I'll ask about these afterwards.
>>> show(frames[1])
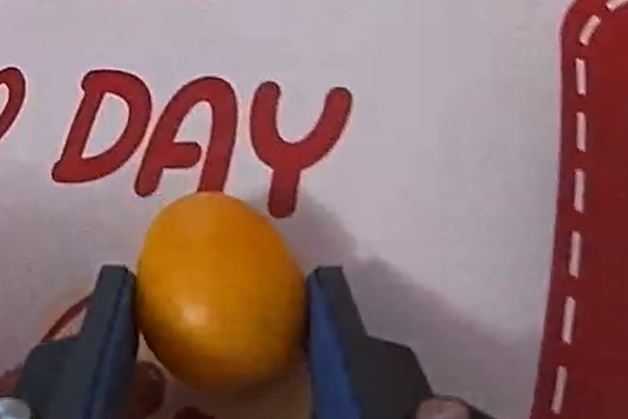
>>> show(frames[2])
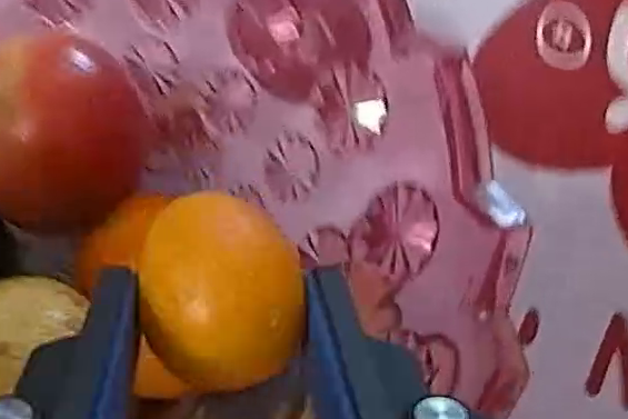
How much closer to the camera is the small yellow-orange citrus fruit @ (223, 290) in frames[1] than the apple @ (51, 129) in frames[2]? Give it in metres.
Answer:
0.095m
